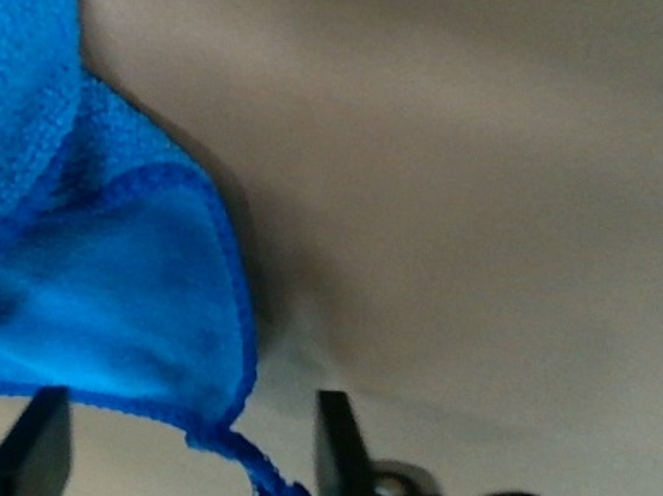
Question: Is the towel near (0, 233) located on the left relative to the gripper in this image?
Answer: yes

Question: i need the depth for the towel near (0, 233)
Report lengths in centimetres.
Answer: about 13.2 centimetres

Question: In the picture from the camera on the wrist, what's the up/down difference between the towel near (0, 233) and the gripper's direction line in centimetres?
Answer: up: 5.3 centimetres

